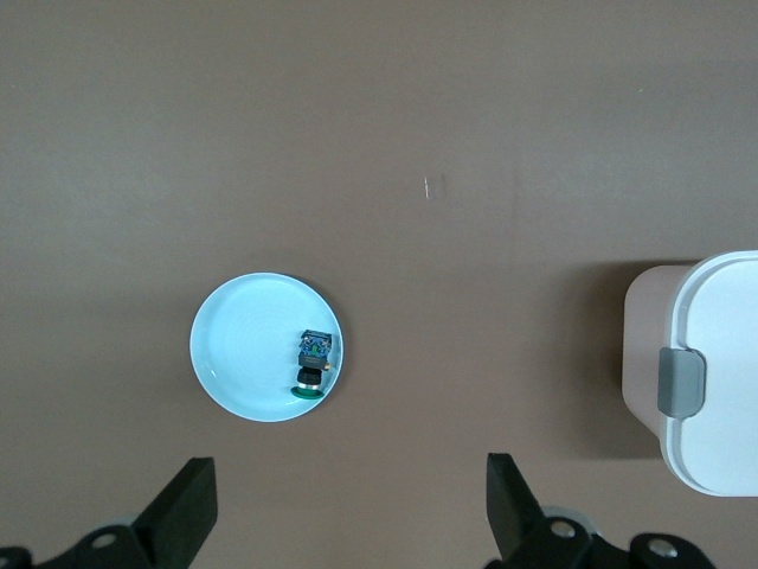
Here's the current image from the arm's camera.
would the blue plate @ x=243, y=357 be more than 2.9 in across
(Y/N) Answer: Y.
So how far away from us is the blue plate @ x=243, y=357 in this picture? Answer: 22.4 in.
